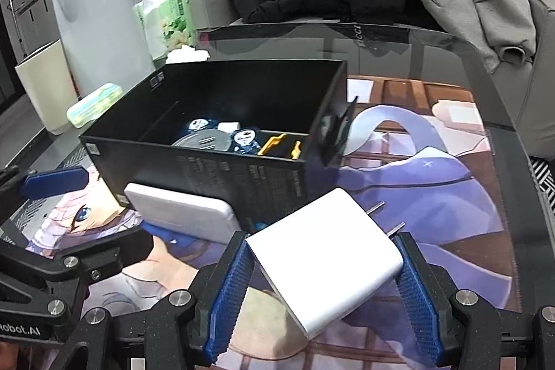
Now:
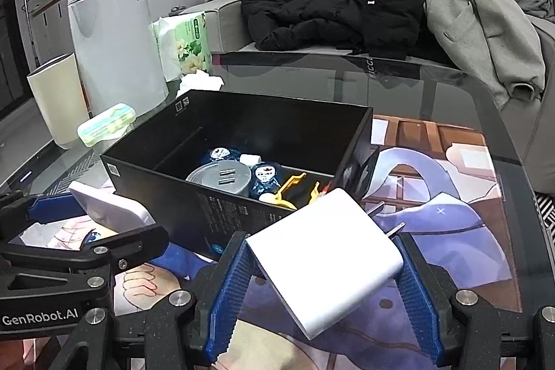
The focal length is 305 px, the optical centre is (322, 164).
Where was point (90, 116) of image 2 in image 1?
[79, 98]
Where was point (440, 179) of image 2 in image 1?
[426, 133]
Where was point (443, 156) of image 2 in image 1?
[429, 112]
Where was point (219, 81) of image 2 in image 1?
[205, 55]
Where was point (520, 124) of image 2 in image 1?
[512, 89]
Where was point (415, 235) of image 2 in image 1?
[401, 188]
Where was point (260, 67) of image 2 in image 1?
[246, 40]
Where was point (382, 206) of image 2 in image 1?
[367, 160]
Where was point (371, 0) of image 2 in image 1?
out of view
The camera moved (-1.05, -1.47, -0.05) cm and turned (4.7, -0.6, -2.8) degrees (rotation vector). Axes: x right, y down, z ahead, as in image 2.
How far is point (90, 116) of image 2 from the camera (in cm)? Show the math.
In image 1: (79, 98)
Lens distortion: too large to triangulate
Estimated depth ≈ 37.8 cm
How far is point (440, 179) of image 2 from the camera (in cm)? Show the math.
In image 1: (426, 133)
Lens distortion: too large to triangulate
Estimated depth ≈ 26.8 cm
